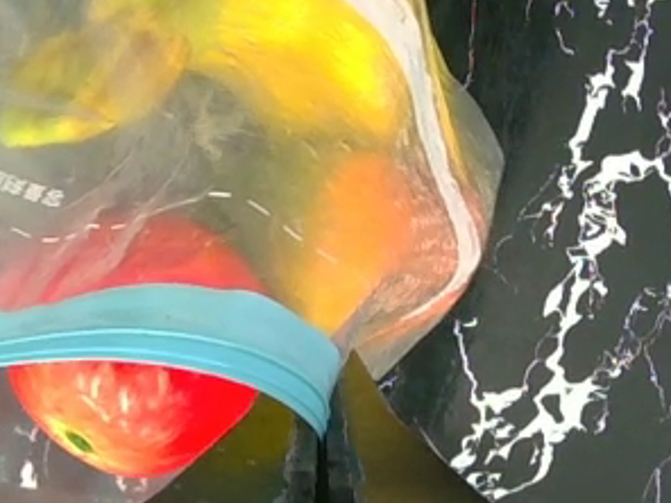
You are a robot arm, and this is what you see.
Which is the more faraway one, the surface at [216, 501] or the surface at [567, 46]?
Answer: The surface at [567, 46].
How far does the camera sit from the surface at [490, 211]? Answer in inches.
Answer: 15.5 inches.
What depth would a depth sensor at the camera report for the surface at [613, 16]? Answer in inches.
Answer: 15.0 inches.
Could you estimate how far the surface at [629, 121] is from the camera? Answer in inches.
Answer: 15.6 inches.
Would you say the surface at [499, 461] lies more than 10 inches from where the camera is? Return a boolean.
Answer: True
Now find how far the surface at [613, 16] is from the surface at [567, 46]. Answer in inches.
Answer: 0.9 inches.
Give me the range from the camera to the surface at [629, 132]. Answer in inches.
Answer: 15.6 inches.
